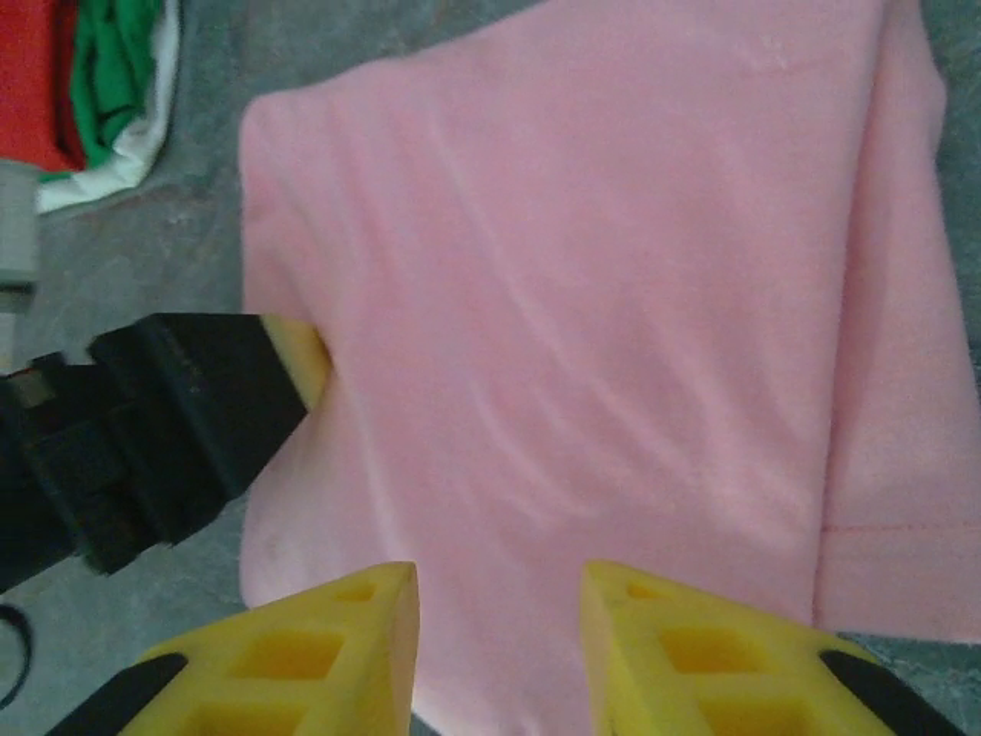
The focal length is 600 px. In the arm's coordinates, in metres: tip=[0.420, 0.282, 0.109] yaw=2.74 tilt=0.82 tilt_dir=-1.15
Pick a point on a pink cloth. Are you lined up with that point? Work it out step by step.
Pink cloth: pixel (615, 256)
Where the gripper would land if it went straight down: (696, 510)
Gap right in the picture ≈ -0.021 m
Gap up in the picture ≈ 0.072 m
Picture right, in the arm's axes = (cos(yaw), sin(yaw)) = (cos(2.74), sin(2.74)) = (-0.920, 0.391)
Picture up, in the arm's axes = (-sin(yaw), cos(yaw)) = (-0.391, -0.920)
Move = gap right × picture right + gap up × picture up = -0.021 × (-0.920, 0.391) + 0.072 × (-0.391, -0.920) = (-0.009, -0.074) m
Target = tip + move = (0.420, 0.282) + (-0.009, -0.074) = (0.411, 0.208) m
Distance to move = √((-0.009)² + (-0.074)²) = 0.075 m
Lined up (within 0.02 m)? 0.075 ≥ 0.02, so no
